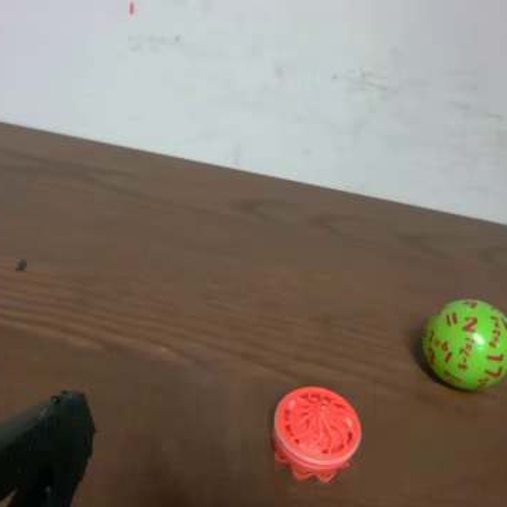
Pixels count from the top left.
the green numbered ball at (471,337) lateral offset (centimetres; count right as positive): 11.8
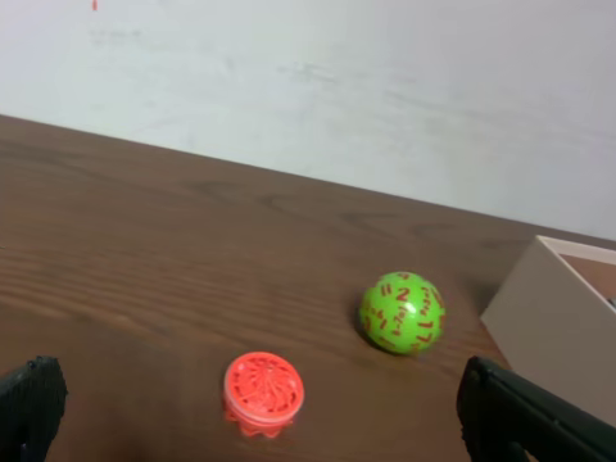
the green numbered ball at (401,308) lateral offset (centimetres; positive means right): 11.2
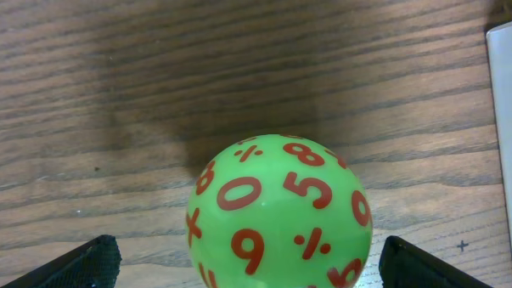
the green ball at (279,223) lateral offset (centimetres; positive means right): 1.0
